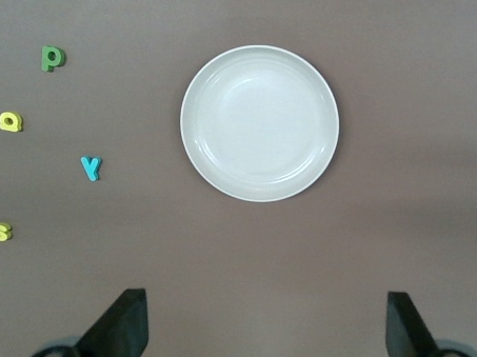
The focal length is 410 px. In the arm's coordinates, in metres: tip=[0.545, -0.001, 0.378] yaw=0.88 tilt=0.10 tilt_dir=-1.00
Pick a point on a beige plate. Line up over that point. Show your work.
Beige plate: at (260, 121)
Going straight down, the gripper lands at: (295, 137)
Error right in the image ≈ -0.044 m
Error up in the image ≈ 0.021 m
Image right, in the arm's axes = (cos(yaw), sin(yaw)) = (cos(0.88), sin(0.88)) = (0.637, 0.771)
Image up, in the arm's axes = (-sin(yaw), cos(yaw)) = (-0.771, 0.637)
Move = error right × image right + error up × image up = -0.044 × (0.637, 0.771) + 0.021 × (-0.771, 0.637) = (-0.044, -0.021) m
Target = tip + move = (0.545, -0.001) + (-0.044, -0.021) = (0.501, -0.022) m
Length of the move = √((-0.044)² + (-0.021)²) = 0.049 m
Lined up already (within 0.02 m)? 0.049 ≥ 0.02, so no
